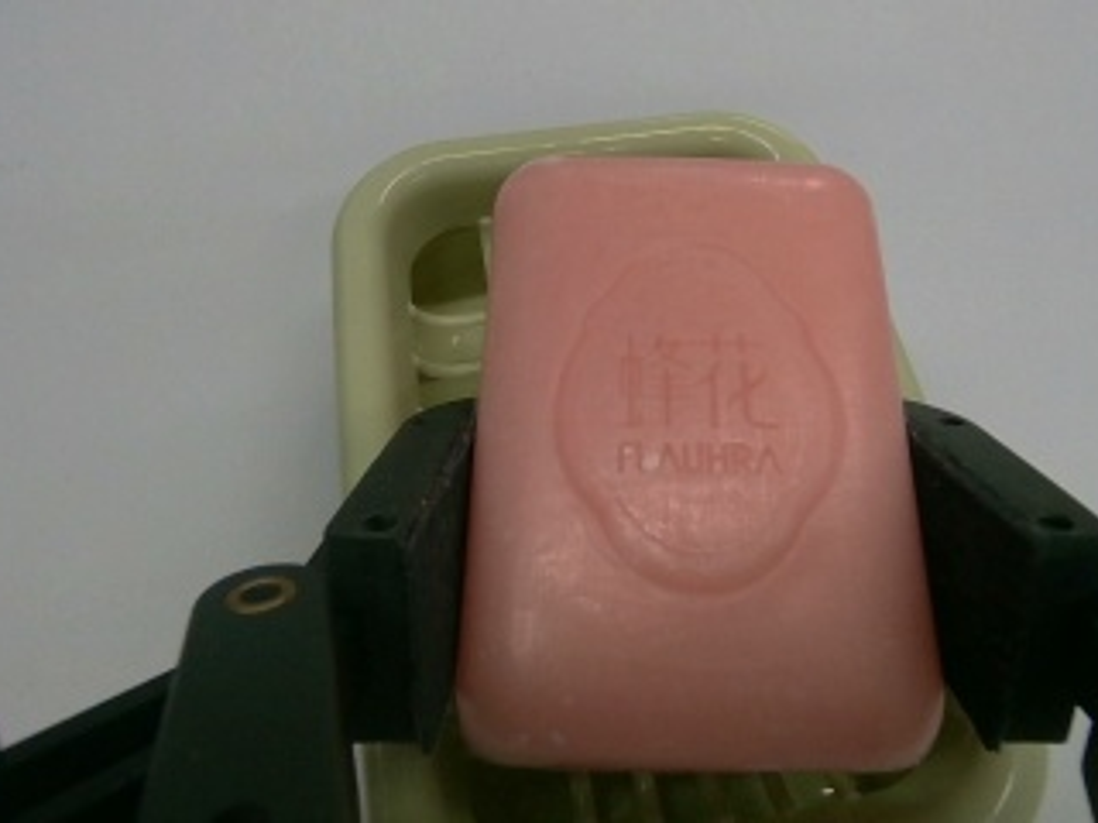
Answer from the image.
Query: Let me know the depth of the pink soap bar. No need to be exact. Say it as you would aloud.
Result: seven centimetres
Query: Is the pink soap bar small enough across to fit a 8 centimetres opening? Reply YES or NO.
Result: YES
